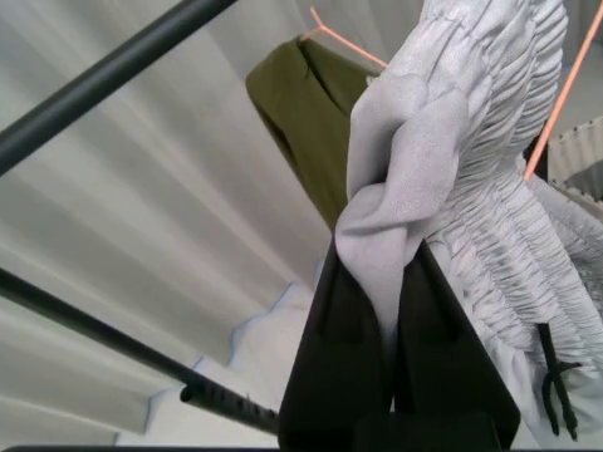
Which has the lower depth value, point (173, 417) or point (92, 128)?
point (92, 128)
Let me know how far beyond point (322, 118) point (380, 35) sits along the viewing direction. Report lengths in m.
0.62
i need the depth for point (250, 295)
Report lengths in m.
1.50
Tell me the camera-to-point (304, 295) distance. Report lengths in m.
1.53
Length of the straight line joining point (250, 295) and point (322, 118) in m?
1.08
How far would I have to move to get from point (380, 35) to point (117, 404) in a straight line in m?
1.47
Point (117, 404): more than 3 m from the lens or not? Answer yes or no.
No
